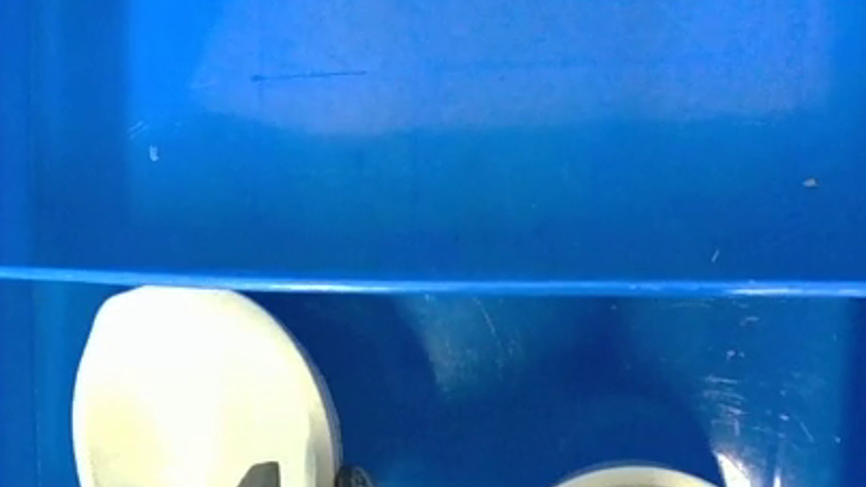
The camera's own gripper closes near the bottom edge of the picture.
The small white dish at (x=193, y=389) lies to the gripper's left.
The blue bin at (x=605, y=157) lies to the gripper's right.
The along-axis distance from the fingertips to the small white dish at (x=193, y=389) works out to 25 millimeters.
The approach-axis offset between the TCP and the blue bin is 48 millimeters.
